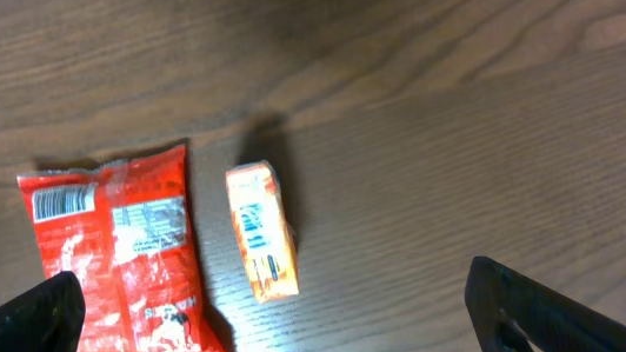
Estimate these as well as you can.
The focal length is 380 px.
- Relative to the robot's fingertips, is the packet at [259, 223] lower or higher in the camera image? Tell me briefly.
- In the camera image, the packet at [259, 223] appears higher than the robot's fingertips.
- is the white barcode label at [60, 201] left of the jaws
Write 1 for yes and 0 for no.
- 1
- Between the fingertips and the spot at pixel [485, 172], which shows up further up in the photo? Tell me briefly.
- In the photo, the spot at pixel [485, 172] appears further up.
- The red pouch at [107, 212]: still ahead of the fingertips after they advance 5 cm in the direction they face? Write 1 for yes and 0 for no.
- 1
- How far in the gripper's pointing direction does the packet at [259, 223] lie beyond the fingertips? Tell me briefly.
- About 10.3 cm along the axis.
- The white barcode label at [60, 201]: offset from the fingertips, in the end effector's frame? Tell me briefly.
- It's 12.7 cm left, 5.1 cm down and 13.0 cm forward.
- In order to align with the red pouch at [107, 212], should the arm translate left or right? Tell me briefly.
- I'd say left.
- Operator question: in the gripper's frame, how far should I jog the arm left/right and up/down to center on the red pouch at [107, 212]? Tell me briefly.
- Shift 9.6 cm left and 5.5 cm down.
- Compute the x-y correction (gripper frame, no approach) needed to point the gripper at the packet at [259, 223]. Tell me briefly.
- Move 0.4 cm left and 4.7 cm down.
